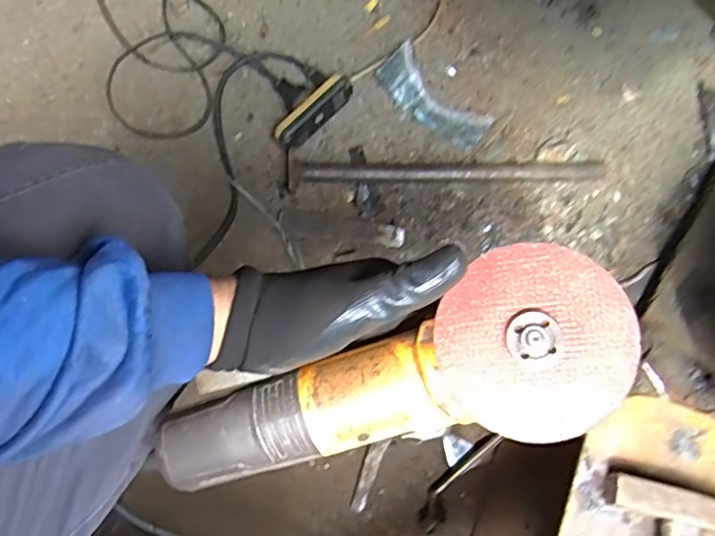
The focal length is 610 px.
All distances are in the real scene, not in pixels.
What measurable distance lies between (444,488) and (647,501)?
0.286 meters

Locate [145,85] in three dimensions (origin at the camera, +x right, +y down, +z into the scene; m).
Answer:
(-0.263, -0.227, 0.752)

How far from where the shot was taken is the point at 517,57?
75.9cm

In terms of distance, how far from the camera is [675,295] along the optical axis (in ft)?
2.153

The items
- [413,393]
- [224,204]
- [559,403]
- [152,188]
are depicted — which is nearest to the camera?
[559,403]

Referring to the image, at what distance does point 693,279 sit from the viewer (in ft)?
2.164

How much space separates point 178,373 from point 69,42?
61.5 cm

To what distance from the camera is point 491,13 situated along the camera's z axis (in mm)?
771

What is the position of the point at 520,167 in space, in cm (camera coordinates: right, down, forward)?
(19.2, -11.9, 71.5)

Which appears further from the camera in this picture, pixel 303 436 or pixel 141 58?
pixel 141 58

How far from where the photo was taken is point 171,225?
422mm

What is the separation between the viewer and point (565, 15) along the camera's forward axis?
76.9cm

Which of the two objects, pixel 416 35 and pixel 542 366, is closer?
pixel 542 366

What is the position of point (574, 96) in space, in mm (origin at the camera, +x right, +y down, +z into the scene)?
(267, -211, 746)

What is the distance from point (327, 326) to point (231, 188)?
441mm

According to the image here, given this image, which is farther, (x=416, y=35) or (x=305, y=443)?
(x=416, y=35)

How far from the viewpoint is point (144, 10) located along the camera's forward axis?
2.553 feet

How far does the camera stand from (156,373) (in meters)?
0.329

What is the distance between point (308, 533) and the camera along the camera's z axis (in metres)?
0.653

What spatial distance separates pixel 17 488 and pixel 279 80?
534 mm

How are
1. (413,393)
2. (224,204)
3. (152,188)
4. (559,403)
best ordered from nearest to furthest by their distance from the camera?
(559,403)
(413,393)
(152,188)
(224,204)

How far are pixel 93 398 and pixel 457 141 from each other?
0.531 m

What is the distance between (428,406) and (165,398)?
179mm
